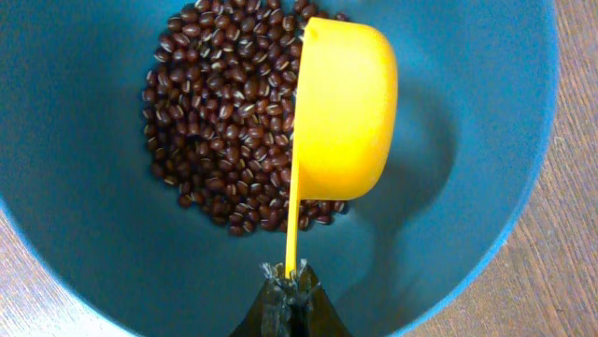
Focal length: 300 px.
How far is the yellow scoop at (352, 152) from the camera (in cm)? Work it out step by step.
Physical size ≈ 3.1 cm
Edge pixels: (293, 147), (387, 155)
Size in the image = √((387 - 293)² + (155 - 147)²) = 94 px
Distance from the camera = focal length × physical size / size in the image = 300 × 3.1 / 94 = 9.9 cm
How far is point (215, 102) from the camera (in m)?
0.14
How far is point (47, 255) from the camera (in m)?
0.10
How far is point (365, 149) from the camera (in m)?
0.10
